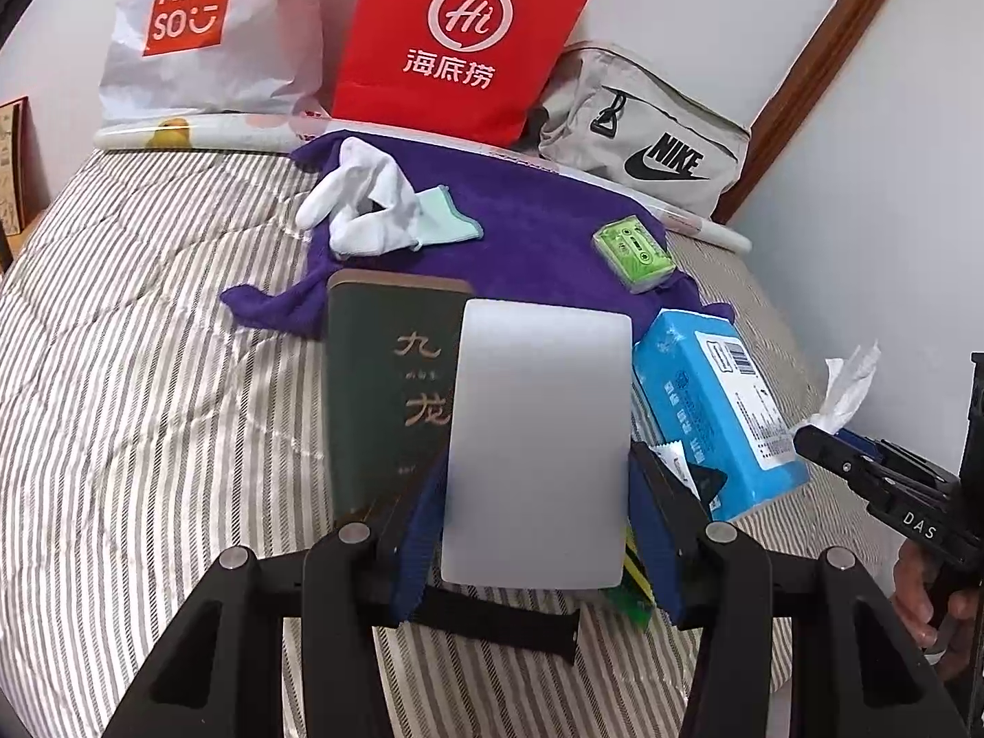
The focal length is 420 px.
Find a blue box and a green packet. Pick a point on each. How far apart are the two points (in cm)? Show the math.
Blue box: at (708, 396), depth ≈ 26.3 cm
Green packet: at (629, 247), depth ≈ 39.1 cm
Gap across the image ≈ 13.0 cm
Depth gap = 39.1 − 26.3 = 12.8 cm
Distance = √(gap across the image² + depth gap²) = √(13.0² + 12.8²) = 18.2 cm
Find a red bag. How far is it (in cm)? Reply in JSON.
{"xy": [453, 51], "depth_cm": 35.4}
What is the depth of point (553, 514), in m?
0.104
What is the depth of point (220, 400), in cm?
17.8
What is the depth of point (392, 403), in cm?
15.8
